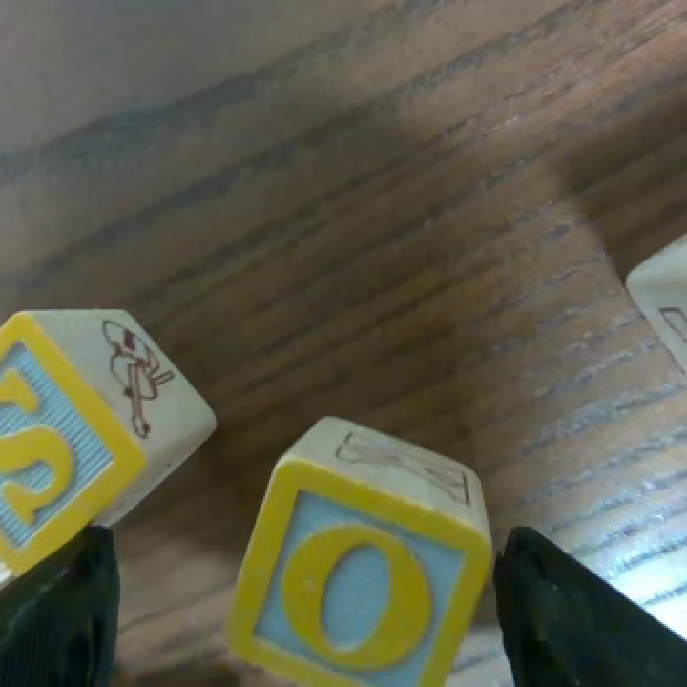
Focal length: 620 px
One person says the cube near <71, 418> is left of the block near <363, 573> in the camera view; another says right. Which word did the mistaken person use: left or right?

right

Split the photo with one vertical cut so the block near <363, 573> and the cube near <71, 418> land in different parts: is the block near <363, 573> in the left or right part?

right

